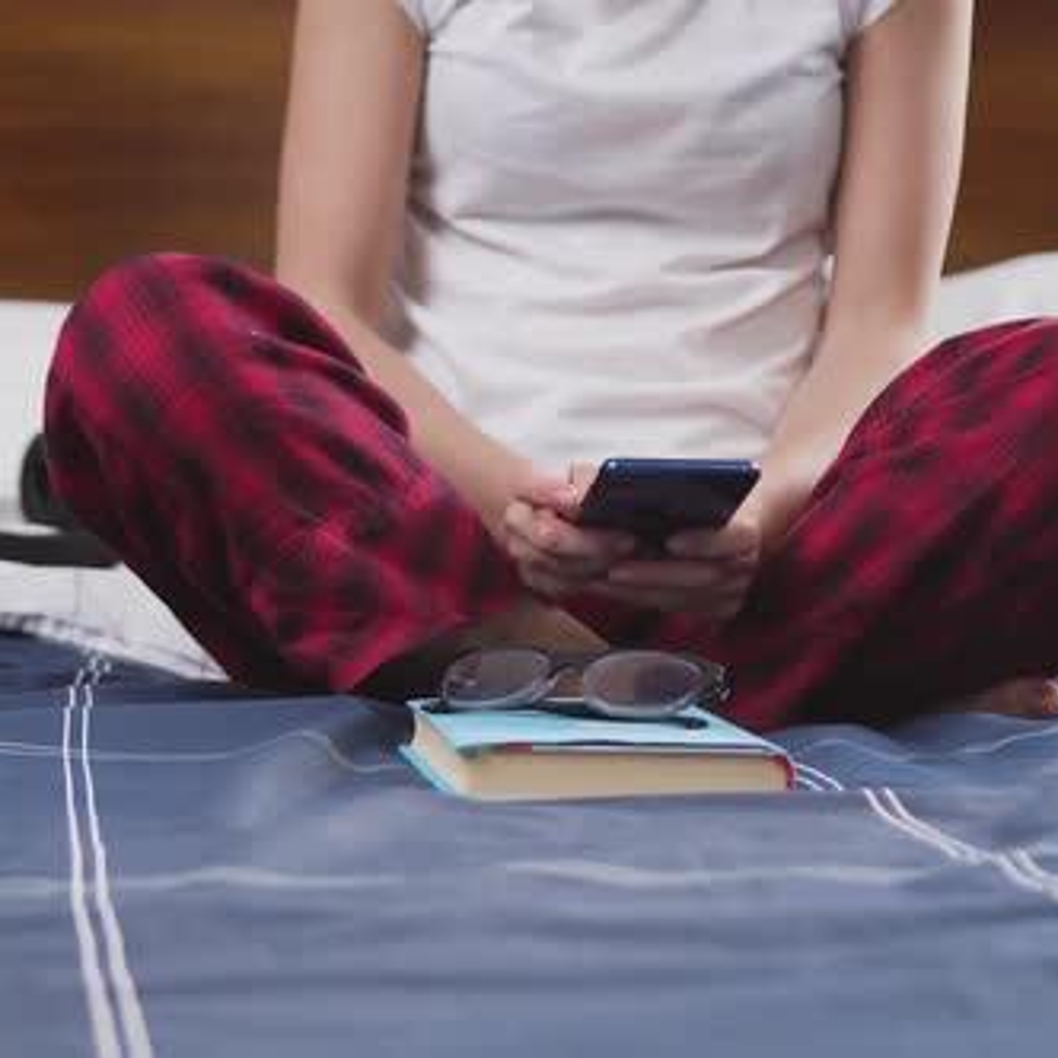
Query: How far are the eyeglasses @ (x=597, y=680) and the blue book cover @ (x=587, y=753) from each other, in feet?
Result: Looks like 0.3 feet.
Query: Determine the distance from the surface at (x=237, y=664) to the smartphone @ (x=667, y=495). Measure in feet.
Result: About 1.0 feet, straight-line.
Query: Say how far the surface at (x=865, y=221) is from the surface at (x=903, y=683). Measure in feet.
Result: My estimate is 1.3 feet.
